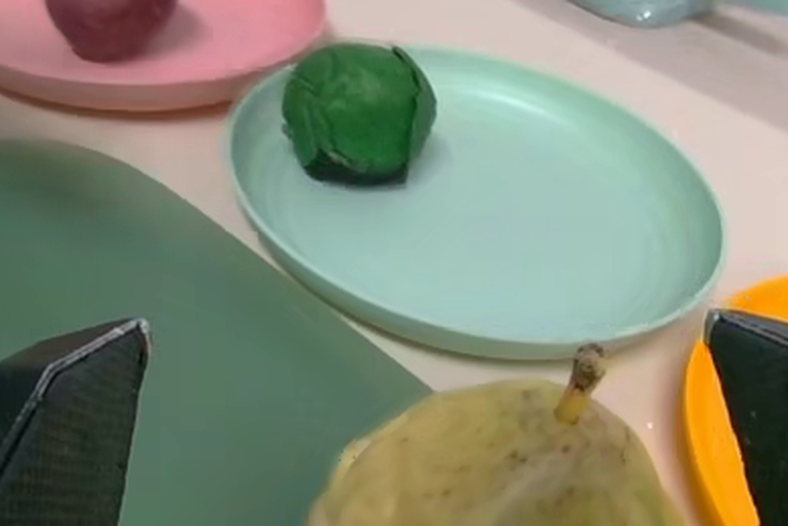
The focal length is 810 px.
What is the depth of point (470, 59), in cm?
38.1
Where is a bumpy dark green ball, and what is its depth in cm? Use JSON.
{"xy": [358, 98], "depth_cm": 29.8}
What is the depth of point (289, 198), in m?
0.31
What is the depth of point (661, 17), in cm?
53.2
